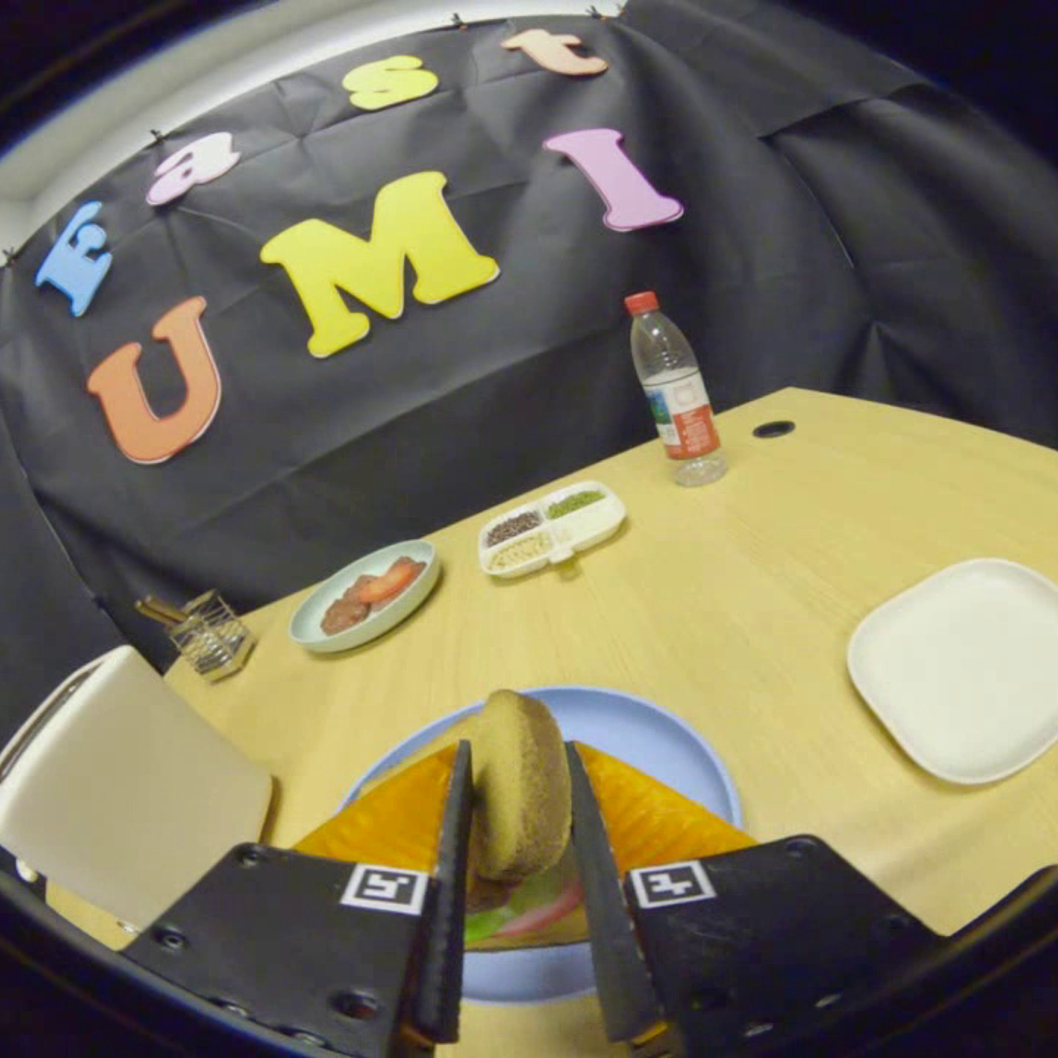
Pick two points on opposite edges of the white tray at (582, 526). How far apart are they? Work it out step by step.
Real size ≈ 17.1 cm
Opposite edges: (478, 557), (620, 501)
Size in pixels = √((620 - 478)² + (557 - 501)²) = 153 px
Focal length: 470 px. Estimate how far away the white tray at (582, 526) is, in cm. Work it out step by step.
Depth = focal length × real size / size in pixels = 470 × 17.1 / 153 = 52.5 cm
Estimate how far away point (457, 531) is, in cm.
68.4
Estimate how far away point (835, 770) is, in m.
0.155
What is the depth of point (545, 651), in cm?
34.3
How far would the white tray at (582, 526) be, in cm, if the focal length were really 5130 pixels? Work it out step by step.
Depth = focal length × real size / size in pixels = 5130 × 17.1 / 153 = 573.4 cm
